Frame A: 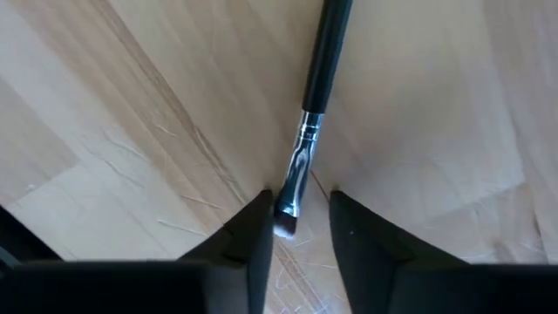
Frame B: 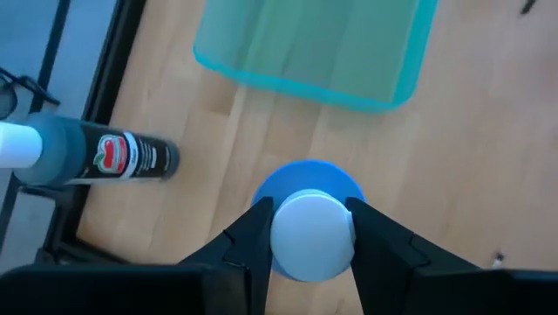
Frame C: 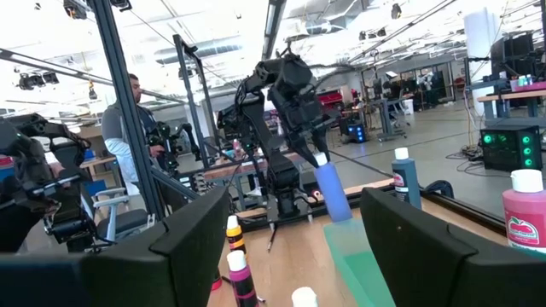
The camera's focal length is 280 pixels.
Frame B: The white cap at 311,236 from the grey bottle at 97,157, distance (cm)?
19.2 centimeters
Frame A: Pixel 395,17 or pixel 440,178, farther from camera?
Pixel 440,178
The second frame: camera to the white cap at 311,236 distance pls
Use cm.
8.6 centimeters
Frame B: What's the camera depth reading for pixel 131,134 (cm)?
24.9 centimeters
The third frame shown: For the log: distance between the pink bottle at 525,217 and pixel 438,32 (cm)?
590.0 centimeters
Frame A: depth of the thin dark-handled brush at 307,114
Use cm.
8.5 centimeters
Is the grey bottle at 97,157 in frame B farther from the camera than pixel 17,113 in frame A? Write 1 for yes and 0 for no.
1
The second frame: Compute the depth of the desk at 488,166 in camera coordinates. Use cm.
25.3 centimeters
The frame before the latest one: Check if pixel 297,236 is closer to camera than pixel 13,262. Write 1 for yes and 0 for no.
1
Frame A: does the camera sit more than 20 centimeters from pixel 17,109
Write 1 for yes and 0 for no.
0
